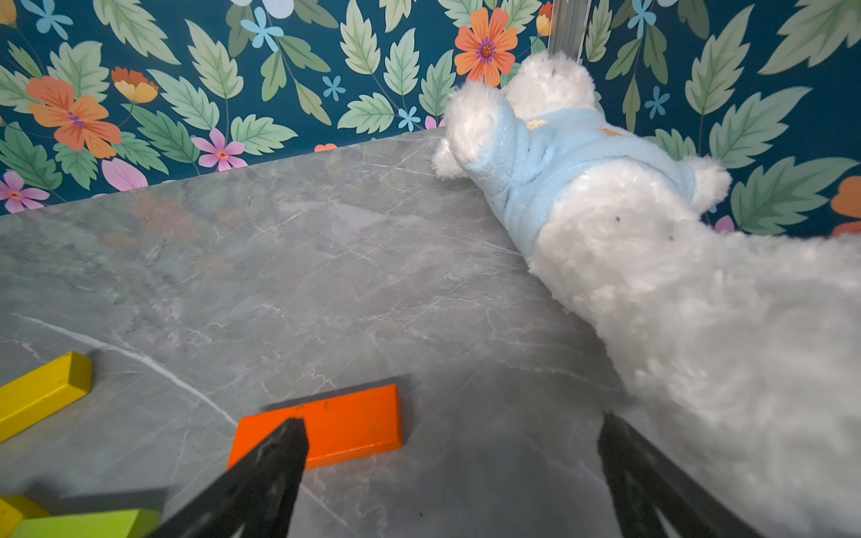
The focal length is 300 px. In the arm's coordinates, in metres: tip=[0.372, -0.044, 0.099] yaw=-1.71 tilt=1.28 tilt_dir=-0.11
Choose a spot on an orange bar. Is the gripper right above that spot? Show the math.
Orange bar: pixel (354, 428)
Spot straight below the gripper: (458, 499)
Error right in the picture ~ -0.055 m
Error up in the picture ~ 0.027 m
Picture right, in the arm's axes = (cos(yaw), sin(yaw)) = (cos(-1.71), sin(-1.71)) = (-0.139, -0.990)
Picture up, in the arm's axes = (-sin(yaw), cos(yaw)) = (0.990, -0.139)
Move = error right * picture right + error up * picture up = -0.055 * (-0.139, -0.990) + 0.027 * (0.990, -0.139) = (0.034, 0.051) m
New position = tip + move = (0.372, -0.044) + (0.034, 0.051) = (0.406, 0.007) m
Distance to move = sqrt(0.034**2 + 0.051**2) = 0.061 m
Lined up (within 0.02 m)? 0.061 >= 0.02, so no
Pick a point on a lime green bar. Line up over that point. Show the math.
Lime green bar: pixel (127, 523)
Spot straight below the gripper: (458, 499)
Error right in the picture ~ -0.158 m
Error up in the picture ~ -0.011 m
Picture right, in the arm's axes = (cos(yaw), sin(yaw)) = (cos(-1.71), sin(-1.71)) = (-0.139, -0.990)
Picture up, in the arm's axes = (-sin(yaw), cos(yaw)) = (0.990, -0.139)
Move = error right * picture right + error up * picture up = -0.158 * (-0.139, -0.990) + (-0.011) * (0.990, -0.139) = (0.011, 0.158) m
New position = tip + move = (0.372, -0.044) + (0.011, 0.158) = (0.383, 0.114) m
Distance to move = sqrt(0.011**2 + 0.158**2) = 0.158 m
Lined up before the move (within 0.02 m)? 0.158 >= 0.02, so no
